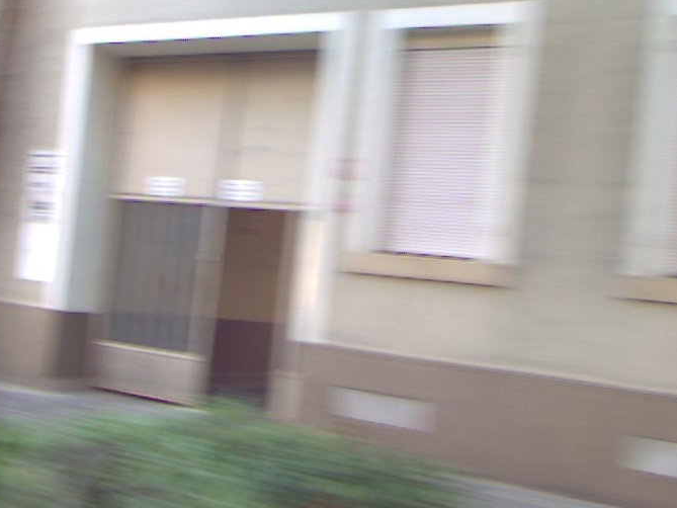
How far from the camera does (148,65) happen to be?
37.1 ft

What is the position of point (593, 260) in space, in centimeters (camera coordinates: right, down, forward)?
(200, 5, 795)

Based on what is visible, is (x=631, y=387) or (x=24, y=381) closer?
(x=631, y=387)

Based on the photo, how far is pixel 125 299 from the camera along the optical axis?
11775 millimetres

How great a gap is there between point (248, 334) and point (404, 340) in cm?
557

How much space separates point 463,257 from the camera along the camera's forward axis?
28.3ft

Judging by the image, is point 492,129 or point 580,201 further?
point 492,129

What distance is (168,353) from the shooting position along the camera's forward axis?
10707 mm

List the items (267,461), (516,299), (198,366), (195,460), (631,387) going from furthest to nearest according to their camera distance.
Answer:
(198,366) > (516,299) > (631,387) > (195,460) > (267,461)

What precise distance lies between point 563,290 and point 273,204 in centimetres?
337

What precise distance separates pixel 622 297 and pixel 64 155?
20.0ft

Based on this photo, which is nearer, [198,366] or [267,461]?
[267,461]

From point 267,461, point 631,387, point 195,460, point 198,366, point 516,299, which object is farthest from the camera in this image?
point 198,366

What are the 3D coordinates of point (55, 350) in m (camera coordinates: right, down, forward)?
(-3.09, 1.01, 10.72)

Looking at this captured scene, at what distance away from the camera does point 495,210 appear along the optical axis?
8.39m

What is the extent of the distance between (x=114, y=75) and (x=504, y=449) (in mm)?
6105

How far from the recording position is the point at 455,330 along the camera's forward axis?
27.7ft

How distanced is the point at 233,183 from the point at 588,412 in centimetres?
453

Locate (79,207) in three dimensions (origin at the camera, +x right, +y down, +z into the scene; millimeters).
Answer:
(-2858, -482, 10923)

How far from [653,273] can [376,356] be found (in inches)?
95.2

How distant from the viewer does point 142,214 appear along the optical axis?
11149mm

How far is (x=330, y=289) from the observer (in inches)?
357

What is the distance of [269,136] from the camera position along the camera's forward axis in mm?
10365
